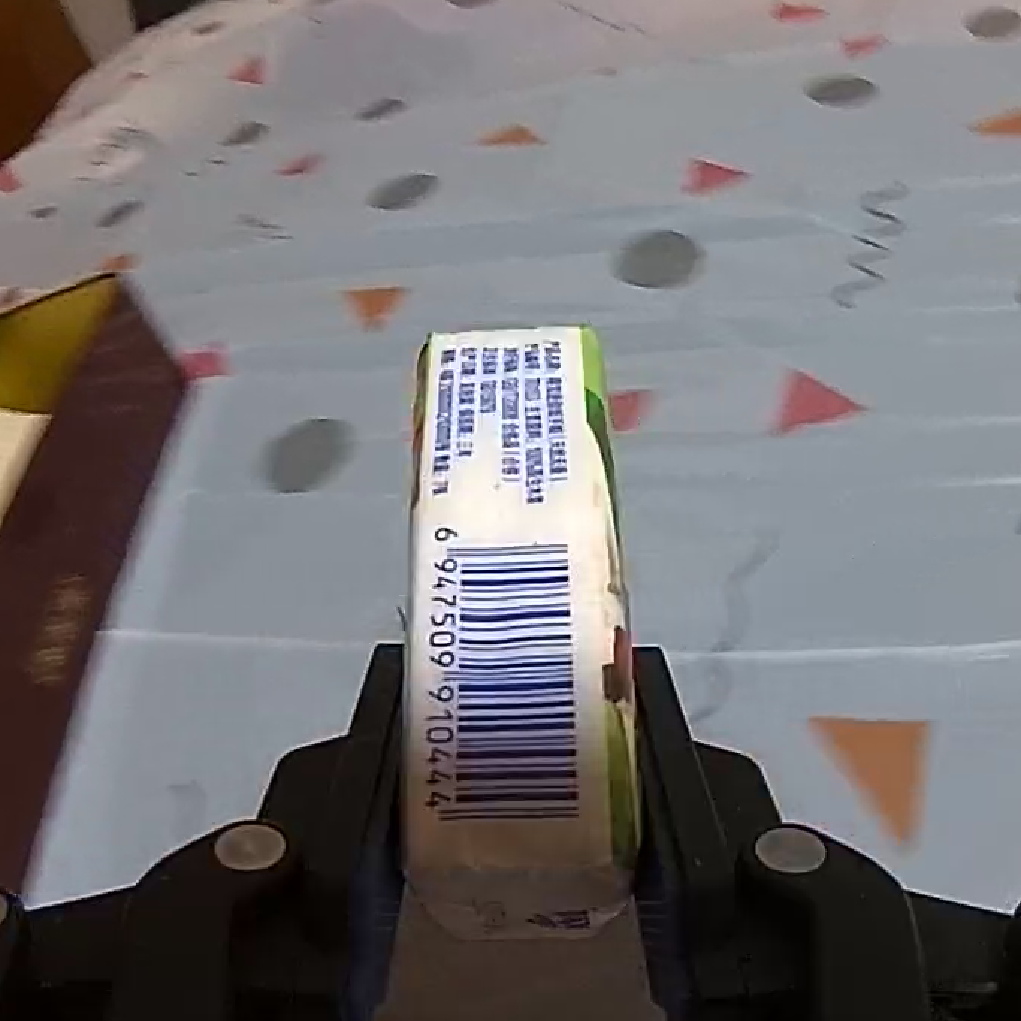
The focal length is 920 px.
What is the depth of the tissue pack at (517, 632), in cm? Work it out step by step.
Actual size ≈ 2.4 cm
Endpoints: (404, 637), (629, 628)
Size in pixels = √((629 − 404)² + (637 − 628)²) = 225 px
Distance = focal length × actual size / size in pixels = 920 × 2.4 / 225 = 9.8 cm
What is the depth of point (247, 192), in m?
0.467
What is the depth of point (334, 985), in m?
0.065
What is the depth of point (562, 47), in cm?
52.9
